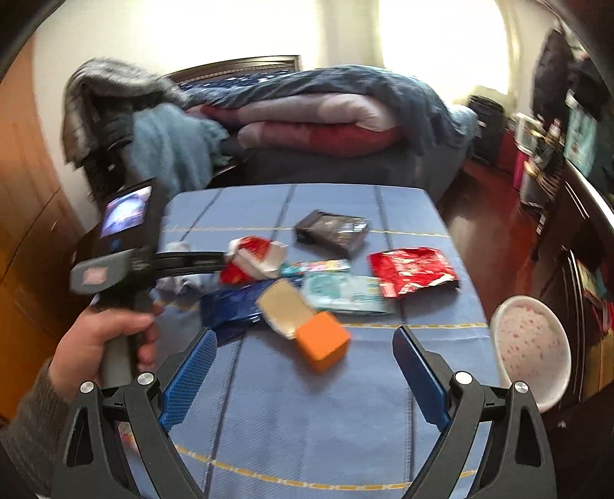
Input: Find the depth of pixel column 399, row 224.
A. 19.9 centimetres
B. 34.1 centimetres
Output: B
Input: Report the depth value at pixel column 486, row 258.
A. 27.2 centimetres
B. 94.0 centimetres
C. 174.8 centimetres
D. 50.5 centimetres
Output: B
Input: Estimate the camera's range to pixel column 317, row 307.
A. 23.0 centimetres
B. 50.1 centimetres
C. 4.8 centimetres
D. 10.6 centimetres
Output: A
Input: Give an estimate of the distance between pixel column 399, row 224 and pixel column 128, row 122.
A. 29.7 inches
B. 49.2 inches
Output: A
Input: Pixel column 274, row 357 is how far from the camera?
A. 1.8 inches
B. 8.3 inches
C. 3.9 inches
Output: B
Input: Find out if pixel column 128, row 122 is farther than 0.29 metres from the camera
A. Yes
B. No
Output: A
